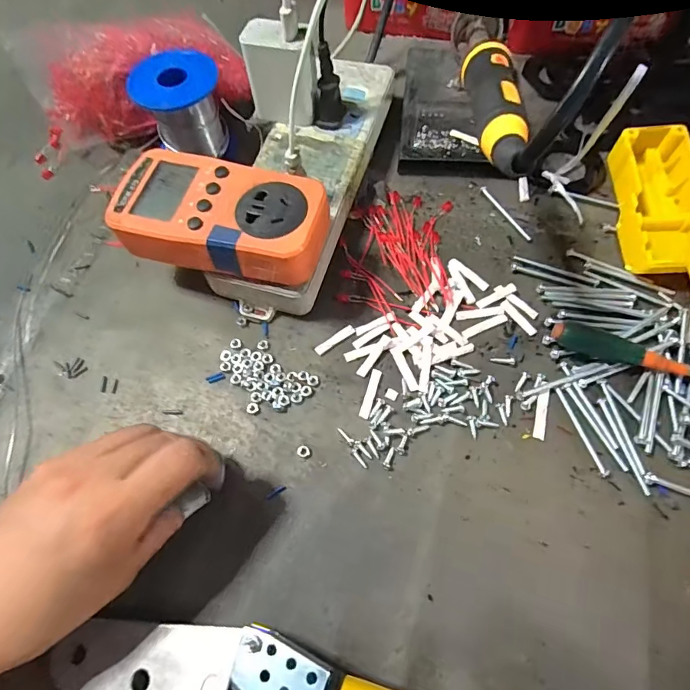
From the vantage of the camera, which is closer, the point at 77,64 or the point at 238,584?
the point at 238,584

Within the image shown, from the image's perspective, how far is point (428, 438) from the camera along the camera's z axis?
260 mm

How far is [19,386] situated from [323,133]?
0.28 metres

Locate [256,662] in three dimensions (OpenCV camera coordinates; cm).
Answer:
(-4.0, 14.4, 19.4)

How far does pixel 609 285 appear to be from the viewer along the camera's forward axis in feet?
0.98

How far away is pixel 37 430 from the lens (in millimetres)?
268

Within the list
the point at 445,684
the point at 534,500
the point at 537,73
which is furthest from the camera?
the point at 537,73

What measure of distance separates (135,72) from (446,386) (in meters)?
0.32

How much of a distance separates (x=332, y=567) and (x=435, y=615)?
0.06 m

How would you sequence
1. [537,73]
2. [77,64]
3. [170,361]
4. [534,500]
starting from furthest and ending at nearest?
[537,73]
[77,64]
[170,361]
[534,500]

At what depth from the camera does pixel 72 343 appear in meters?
0.30

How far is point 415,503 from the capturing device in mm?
244

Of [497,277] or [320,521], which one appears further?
[497,277]

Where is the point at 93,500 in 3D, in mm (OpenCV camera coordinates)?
(-102, 63, 174)

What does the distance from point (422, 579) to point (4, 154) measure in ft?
1.52

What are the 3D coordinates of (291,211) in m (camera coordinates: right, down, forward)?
(-0.031, -0.076, 0.254)

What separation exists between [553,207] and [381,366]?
0.18 meters

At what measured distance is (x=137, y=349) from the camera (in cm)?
29.2

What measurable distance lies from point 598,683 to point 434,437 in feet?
0.45

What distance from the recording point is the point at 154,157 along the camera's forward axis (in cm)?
27.8

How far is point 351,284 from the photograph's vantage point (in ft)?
1.01

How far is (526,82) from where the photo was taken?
0.40m

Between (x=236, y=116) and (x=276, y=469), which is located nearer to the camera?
(x=276, y=469)
